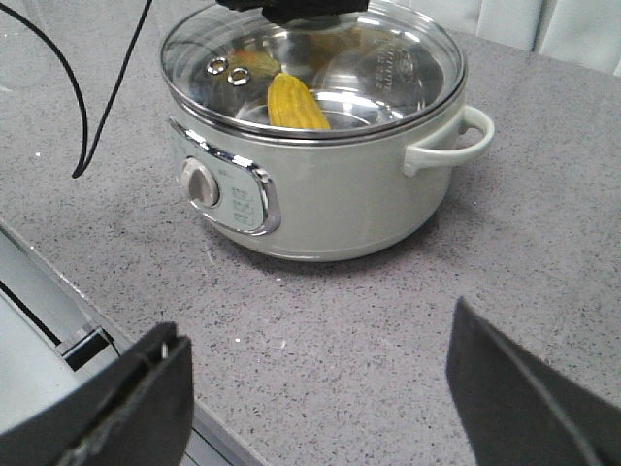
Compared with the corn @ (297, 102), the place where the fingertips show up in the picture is lower.
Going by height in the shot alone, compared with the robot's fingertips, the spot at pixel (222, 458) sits lower.
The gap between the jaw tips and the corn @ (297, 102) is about 32.9 cm.
